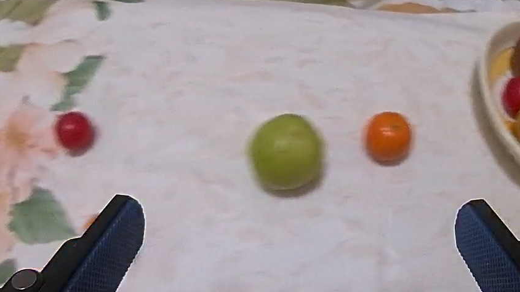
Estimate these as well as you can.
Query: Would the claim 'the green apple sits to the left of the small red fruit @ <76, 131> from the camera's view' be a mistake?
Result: Yes
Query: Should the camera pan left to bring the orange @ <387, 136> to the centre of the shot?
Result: No
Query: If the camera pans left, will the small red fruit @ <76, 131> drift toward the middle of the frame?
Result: Yes
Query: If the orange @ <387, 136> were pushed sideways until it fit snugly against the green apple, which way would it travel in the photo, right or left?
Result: Left
